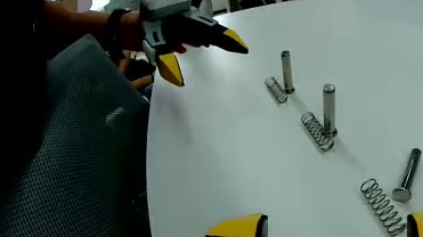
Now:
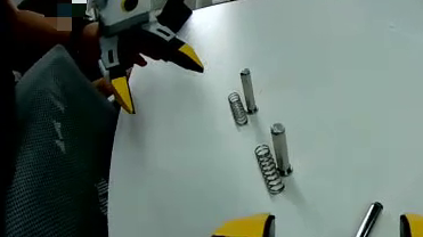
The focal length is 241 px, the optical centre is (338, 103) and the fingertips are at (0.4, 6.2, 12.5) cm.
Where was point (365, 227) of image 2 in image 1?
[412, 167]
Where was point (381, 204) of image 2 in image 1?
[420, 151]
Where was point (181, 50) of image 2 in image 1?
[226, 34]
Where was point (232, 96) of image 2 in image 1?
[268, 80]
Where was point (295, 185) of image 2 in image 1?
[342, 143]
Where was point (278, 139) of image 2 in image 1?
[329, 99]
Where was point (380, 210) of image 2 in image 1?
[419, 156]
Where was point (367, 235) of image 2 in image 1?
[413, 176]
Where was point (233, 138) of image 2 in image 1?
[274, 114]
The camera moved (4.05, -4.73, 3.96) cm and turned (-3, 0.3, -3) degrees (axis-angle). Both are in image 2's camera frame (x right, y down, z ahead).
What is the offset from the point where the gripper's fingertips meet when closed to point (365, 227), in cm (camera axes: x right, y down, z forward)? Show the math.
Same point in image 1: (412, 167)
Lens distortion: too large to triangulate
Depth by eye ~ 17.3 cm
Right of the camera ~ 2.1 cm
Down from the camera ~ 9.8 cm
From the fingertips = (right, down, depth) - fingertips = (2.1, 9.8, 17.3) - (0.4, 6.2, 12.5) = (1.7, 3.6, 4.8) cm
Between the fingers? no
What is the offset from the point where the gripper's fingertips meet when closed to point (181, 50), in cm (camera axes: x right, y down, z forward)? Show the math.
Same point in image 1: (226, 34)
Lens distortion: too large to triangulate
Depth by eye ~ 23.8 cm
Right of the camera ~ -18.6 cm
Down from the camera ~ -6.3 cm
From the fingertips = (right, down, depth) - fingertips = (-18.6, -6.3, 23.8) - (0.4, 6.2, 12.5) = (-19.0, -12.5, 11.3) cm
Between the fingers? no
